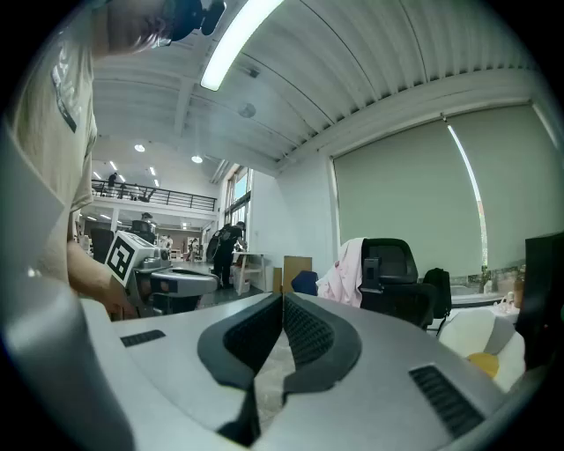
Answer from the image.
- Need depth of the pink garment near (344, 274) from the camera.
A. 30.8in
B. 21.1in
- B. 21.1in
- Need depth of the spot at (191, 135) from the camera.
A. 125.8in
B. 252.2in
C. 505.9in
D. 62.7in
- D. 62.7in
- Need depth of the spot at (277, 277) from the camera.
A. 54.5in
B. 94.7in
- B. 94.7in
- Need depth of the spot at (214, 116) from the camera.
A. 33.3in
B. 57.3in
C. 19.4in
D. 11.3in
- B. 57.3in
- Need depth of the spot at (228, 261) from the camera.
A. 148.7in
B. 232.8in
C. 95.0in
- C. 95.0in
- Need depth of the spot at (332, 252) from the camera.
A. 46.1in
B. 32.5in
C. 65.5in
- C. 65.5in
